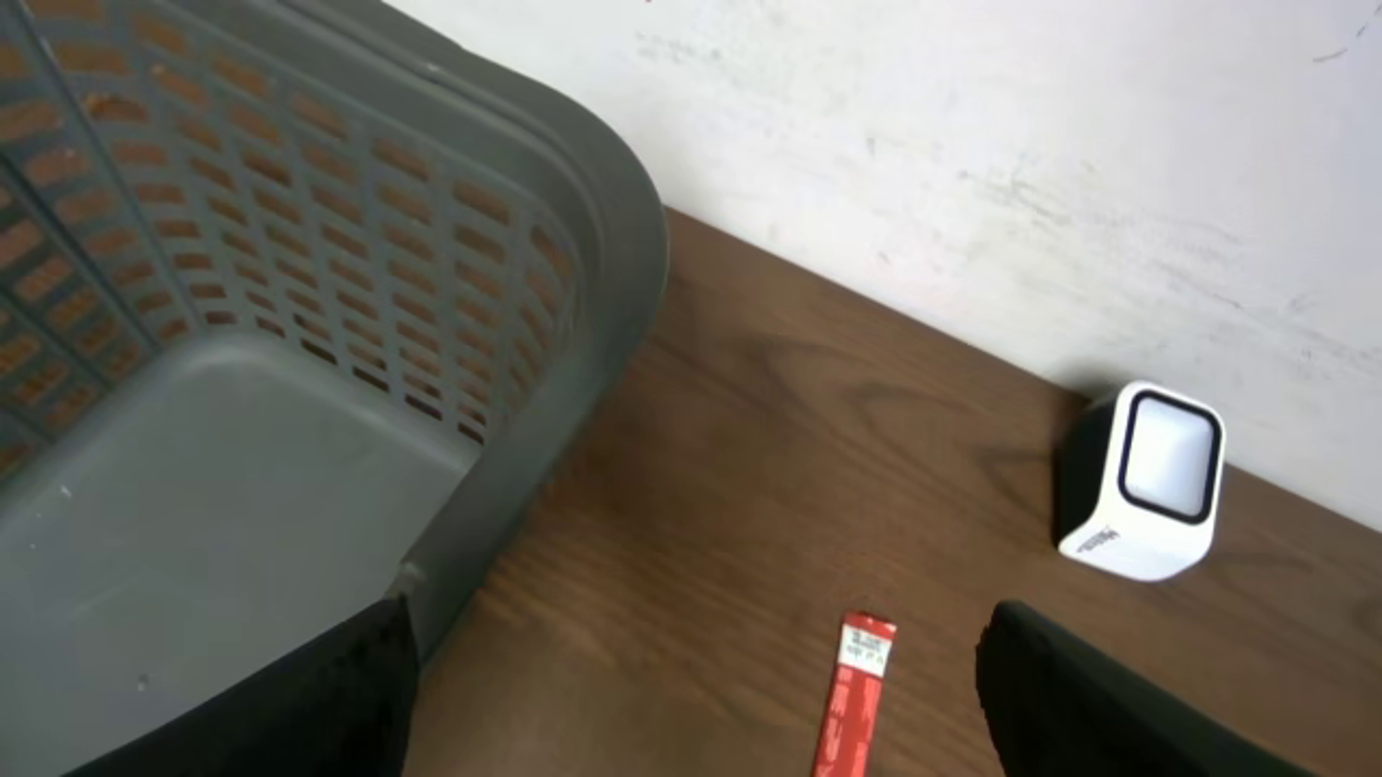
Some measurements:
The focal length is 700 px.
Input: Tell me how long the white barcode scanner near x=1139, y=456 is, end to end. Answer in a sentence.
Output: The object referred to as the white barcode scanner near x=1139, y=456 is roughly 0.142m long.
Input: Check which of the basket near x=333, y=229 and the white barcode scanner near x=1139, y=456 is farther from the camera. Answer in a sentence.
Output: As for the basket near x=333, y=229 and the white barcode scanner near x=1139, y=456, the farther away is the white barcode scanner.
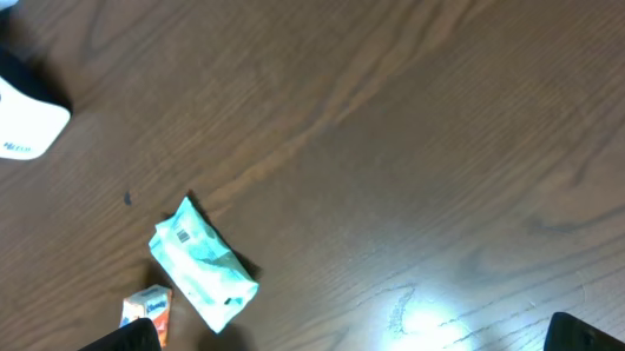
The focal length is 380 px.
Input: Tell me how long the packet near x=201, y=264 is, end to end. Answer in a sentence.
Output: The object referred to as the packet near x=201, y=264 is roughly 0.129m long.
